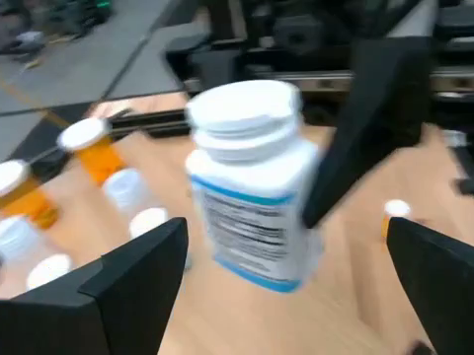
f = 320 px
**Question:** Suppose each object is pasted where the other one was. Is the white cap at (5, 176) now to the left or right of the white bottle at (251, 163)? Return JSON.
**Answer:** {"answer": "right"}

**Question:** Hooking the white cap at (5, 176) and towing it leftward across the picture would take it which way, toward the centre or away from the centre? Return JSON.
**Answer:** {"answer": "away from the centre"}

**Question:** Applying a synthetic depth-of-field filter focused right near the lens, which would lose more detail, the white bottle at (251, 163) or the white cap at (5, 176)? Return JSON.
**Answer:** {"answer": "the white cap"}

